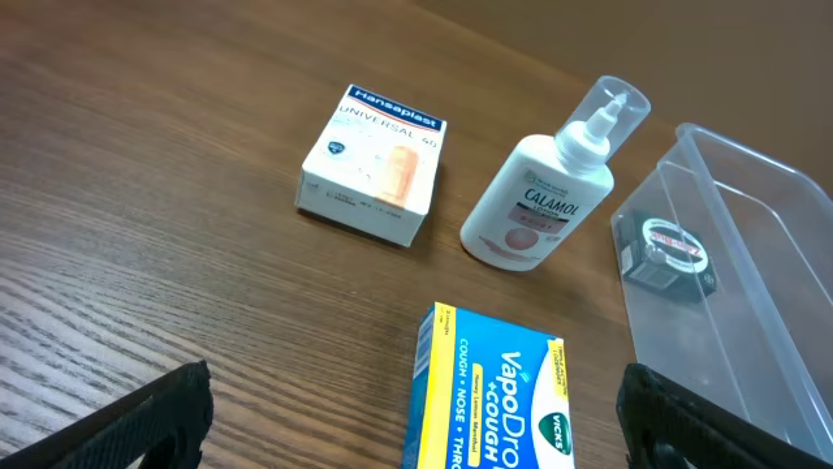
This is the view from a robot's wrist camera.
Question: Where should a robot be, left or right of the container at (x=733, y=336), to pull it away from the side edge of the picture it's nearest?
a. left
b. right
Answer: a.

Question: If someone said the camera shows the Calamol bottle at (x=551, y=184) on the gripper's right, would you agree or disagree?
a. disagree
b. agree
Answer: b.

